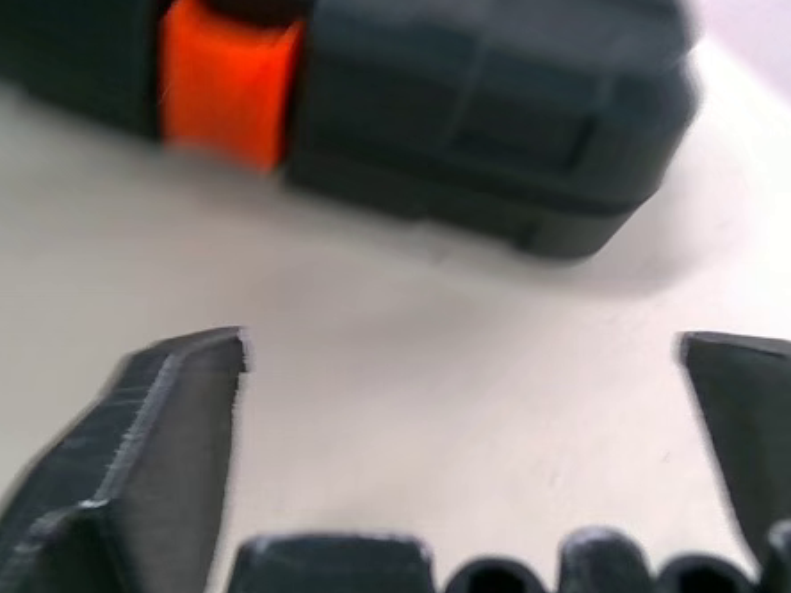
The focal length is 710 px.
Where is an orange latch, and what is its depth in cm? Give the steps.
Location: (223, 68)
Edges: (160, 68), (290, 87)
Span in the image = √((290 − 160)² + (87 − 68)²) = 131 px
Physical span ≈ 3.2 cm
Depth = focal length × physical span ÷ span in the image = 710 × 3.2 ÷ 131 = 17.3 cm
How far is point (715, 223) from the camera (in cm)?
22.6
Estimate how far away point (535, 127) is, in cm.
17.2
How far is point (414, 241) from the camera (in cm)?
18.7
